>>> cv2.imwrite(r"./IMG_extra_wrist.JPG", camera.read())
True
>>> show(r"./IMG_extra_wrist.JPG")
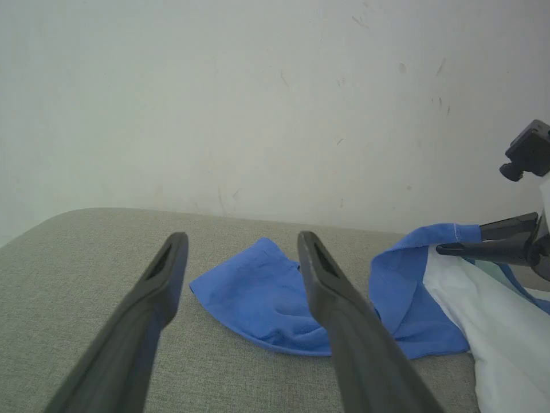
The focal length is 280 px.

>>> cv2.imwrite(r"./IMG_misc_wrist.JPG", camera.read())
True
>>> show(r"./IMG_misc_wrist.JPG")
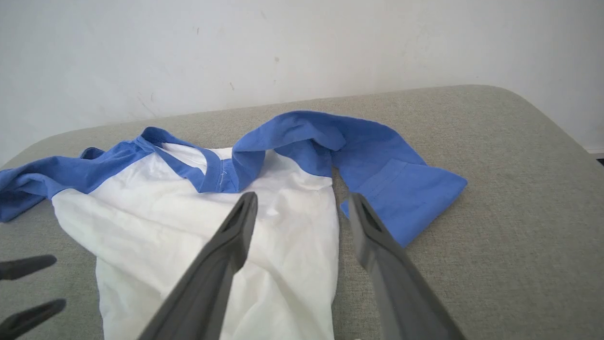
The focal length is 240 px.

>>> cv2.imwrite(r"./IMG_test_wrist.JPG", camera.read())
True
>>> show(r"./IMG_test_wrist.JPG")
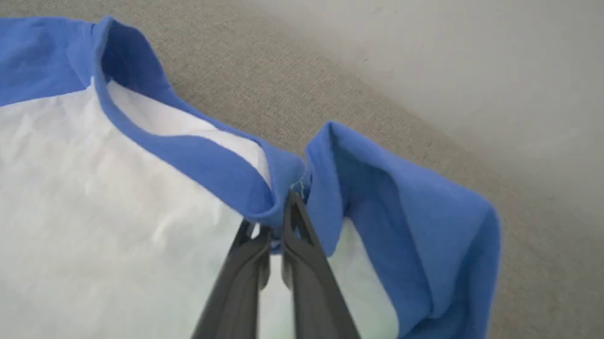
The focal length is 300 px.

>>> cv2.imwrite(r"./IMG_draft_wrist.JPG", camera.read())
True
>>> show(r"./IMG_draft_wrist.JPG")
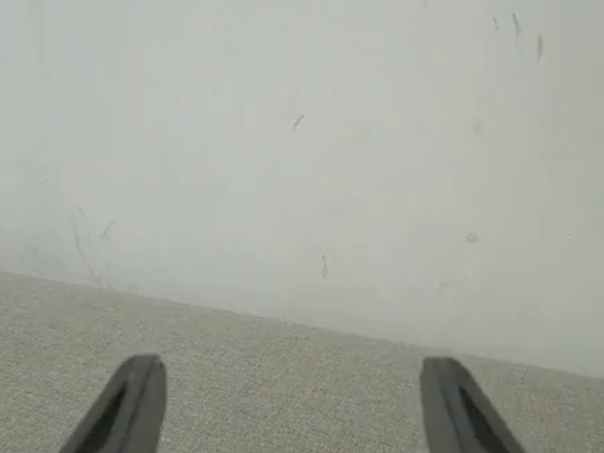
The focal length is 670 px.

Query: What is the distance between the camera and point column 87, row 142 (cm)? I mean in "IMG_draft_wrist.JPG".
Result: Point column 87, row 142 sits about 64.1 centimetres away.
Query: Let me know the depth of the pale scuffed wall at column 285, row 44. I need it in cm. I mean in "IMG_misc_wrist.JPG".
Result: Roughly 49.7 centimetres from the viewpoint.
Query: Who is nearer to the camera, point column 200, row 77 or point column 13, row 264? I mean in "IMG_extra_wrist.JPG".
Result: Point column 13, row 264 is nearer.
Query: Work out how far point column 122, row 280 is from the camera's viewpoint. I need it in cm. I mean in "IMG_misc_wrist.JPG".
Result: I'd estimate 22.6 centimetres.
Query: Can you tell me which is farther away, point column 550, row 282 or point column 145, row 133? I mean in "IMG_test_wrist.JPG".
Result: My answer is point column 550, row 282.
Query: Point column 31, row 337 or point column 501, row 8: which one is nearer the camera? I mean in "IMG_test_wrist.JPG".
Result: Going with point column 31, row 337.
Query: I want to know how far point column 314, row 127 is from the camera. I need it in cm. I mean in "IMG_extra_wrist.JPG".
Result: It's about 55.0 centimetres away.
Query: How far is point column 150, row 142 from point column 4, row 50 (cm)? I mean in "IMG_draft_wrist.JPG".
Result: 16.3 centimetres
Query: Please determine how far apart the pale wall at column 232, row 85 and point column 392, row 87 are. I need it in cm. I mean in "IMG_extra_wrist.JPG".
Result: Estimated: 28.7 centimetres.
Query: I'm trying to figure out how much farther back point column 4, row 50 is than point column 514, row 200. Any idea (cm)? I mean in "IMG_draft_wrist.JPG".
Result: Point column 4, row 50 is 10.4 centimetres farther back.
